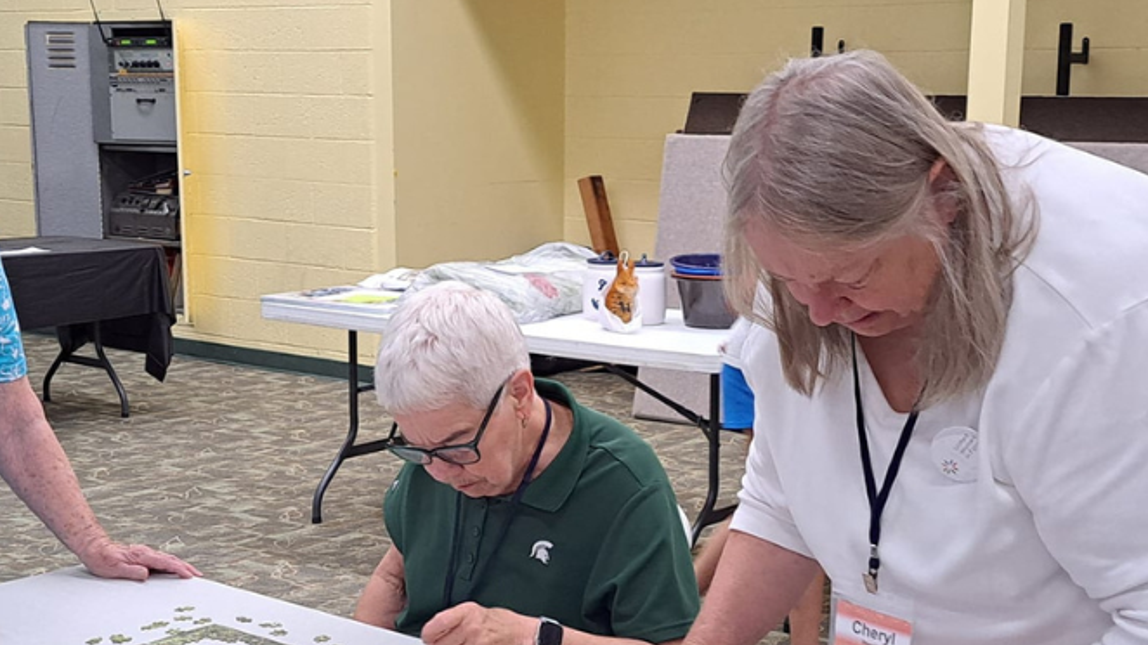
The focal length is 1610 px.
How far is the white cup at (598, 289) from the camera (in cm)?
476.2
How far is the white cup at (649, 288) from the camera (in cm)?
470.3
